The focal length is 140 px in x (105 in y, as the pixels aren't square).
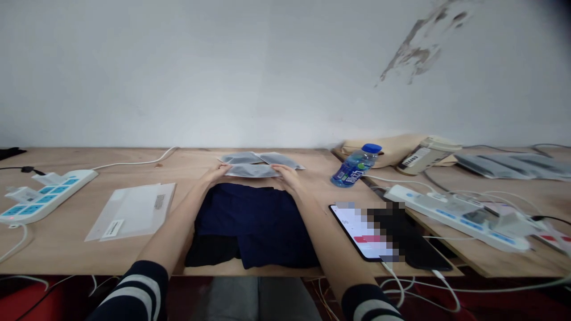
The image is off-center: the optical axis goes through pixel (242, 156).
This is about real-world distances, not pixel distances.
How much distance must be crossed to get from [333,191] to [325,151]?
324 millimetres

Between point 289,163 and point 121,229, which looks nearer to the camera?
point 121,229

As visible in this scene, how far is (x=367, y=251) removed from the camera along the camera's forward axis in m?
0.308

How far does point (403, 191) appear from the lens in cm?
43.9

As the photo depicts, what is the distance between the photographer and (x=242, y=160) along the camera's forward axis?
0.578m

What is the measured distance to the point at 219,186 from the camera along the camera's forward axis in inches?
17.93

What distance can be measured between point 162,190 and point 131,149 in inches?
14.59

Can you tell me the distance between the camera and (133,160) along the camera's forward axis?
60.4 centimetres

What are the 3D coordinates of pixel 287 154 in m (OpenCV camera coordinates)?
(0.209, -0.015, 0.656)

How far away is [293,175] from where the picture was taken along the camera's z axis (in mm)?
388

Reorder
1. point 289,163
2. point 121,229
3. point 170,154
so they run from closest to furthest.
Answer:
1. point 121,229
2. point 289,163
3. point 170,154

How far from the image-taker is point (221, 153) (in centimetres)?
65.5

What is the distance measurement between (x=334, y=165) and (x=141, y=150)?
34.19 inches

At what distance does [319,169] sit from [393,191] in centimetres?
22.0

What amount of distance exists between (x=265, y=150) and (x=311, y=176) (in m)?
0.259

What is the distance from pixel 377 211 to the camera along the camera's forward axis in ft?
1.257

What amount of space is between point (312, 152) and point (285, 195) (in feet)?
1.221

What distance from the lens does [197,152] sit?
66.8 centimetres

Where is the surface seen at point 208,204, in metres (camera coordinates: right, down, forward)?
(-0.094, 0.177, 0.402)

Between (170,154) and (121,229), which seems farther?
(170,154)

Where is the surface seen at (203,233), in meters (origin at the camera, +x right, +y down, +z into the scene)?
(-0.093, 0.242, 0.344)

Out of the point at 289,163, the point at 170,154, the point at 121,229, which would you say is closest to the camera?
the point at 121,229

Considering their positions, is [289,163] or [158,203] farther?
[289,163]
